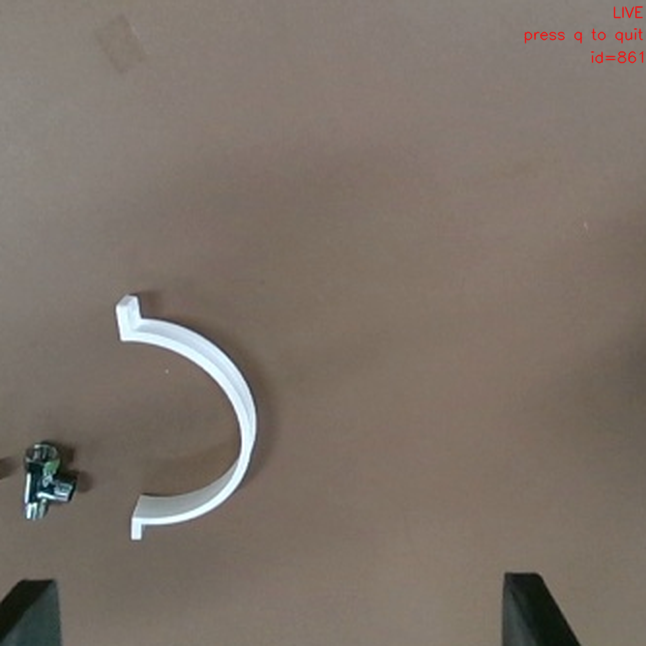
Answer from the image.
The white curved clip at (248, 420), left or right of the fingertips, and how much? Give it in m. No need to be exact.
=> 0.05 m left
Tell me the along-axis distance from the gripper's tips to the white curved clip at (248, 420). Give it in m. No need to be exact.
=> 0.37 m
